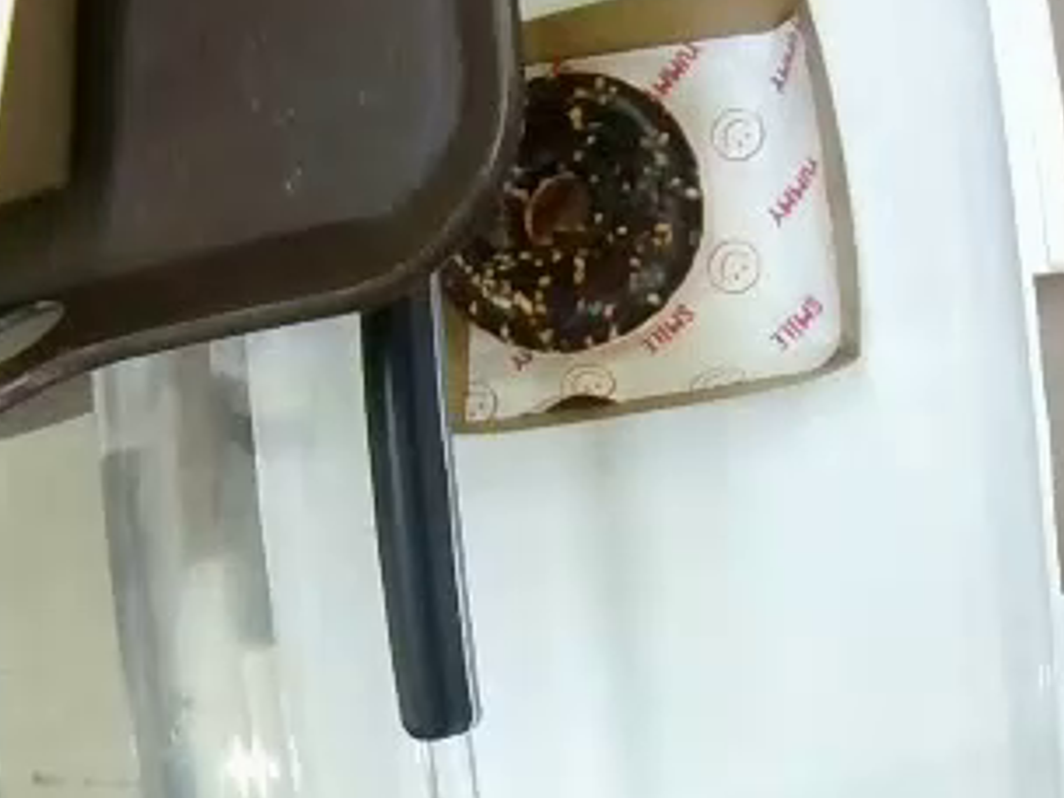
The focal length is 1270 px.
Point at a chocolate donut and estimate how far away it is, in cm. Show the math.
Location: (593, 243)
Edges: (535, 347), (644, 96)
Apparent size = sqrt((644 - 535)^2 + (347 - 96)^2) = 274 px
Physical size: about 8.8 cm
Depth = focal length * physical size / apparent size = 1270 * 8.8 / 274 = 40.8 cm
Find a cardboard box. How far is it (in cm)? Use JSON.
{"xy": [747, 1], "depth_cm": 38.8}
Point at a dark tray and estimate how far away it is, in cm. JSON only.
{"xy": [295, 50], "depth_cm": 21.1}
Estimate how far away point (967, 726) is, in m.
0.41
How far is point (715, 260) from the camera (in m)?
0.41
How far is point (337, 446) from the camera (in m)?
0.45
